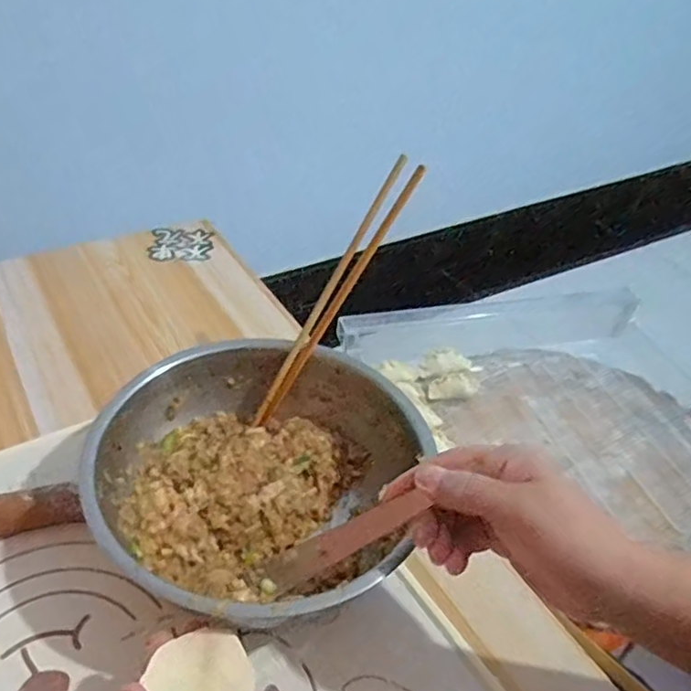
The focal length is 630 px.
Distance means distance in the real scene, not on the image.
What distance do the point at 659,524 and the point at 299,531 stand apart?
376 mm

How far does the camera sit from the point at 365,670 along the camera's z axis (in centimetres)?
38.8

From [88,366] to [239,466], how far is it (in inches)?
8.37

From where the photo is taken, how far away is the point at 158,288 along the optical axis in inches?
27.08

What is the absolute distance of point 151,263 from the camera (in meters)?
0.72

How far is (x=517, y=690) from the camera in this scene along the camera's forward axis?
1.284 feet

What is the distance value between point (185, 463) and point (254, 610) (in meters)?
0.16

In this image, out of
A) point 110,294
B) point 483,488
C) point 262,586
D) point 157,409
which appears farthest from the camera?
point 110,294

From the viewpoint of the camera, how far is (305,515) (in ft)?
1.48

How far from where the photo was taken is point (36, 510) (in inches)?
16.72

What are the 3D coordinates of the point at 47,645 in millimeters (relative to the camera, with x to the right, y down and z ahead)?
(-188, 190, 372)

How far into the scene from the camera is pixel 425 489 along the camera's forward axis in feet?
1.11

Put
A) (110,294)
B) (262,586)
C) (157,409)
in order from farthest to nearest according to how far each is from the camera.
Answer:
(110,294) → (157,409) → (262,586)

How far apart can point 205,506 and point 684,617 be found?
289 mm

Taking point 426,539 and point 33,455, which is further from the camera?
point 33,455

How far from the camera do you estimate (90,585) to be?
0.40m

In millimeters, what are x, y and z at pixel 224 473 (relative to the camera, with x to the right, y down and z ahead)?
(-90, 94, 455)

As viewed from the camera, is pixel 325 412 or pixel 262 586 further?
pixel 325 412

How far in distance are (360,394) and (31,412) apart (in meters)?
0.28

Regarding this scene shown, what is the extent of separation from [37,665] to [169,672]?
4.53 inches

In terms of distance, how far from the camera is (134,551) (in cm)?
40.4

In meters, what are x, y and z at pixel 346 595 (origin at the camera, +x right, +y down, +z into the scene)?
(0.000, 0.139, 0.345)

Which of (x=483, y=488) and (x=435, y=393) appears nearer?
(x=483, y=488)
